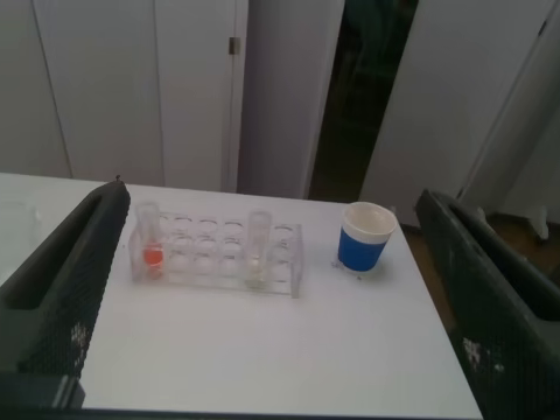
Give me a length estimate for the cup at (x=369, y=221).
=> Best guess, 0.101m.
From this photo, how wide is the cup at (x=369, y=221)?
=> It's about 0.063m across.
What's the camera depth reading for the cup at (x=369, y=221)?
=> 0.556m or so.
